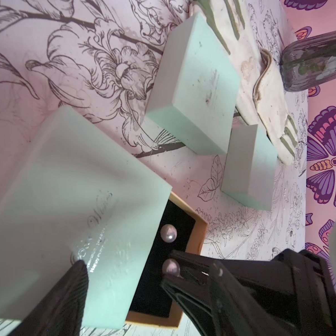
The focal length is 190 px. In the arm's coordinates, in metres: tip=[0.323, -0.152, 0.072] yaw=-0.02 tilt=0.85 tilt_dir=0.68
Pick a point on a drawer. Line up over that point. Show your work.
Drawer: at (155, 319)
Spot straight below the gripper: (120, 254)
Offset right in the image ≈ 0.039 m
Offset up in the image ≈ -0.061 m
Image right, in the arm's axes = (cos(yaw), sin(yaw)) = (cos(-0.02), sin(-0.02)) = (1.000, -0.020)
Image up, in the arm's axes = (-sin(yaw), cos(yaw)) = (0.020, 1.000)
Move = offset right * image right + offset up * image up = 0.039 * (1.000, -0.020) + (-0.061) * (0.020, 1.000) = (0.038, -0.062) m
New position = tip + move = (0.323, -0.152) + (0.038, -0.062) = (0.361, -0.214) m
Length of the move = sqrt(0.038^2 + (-0.062)^2) = 0.073 m
Already lined up (within 0.02 m)? 0.073 >= 0.02, so no
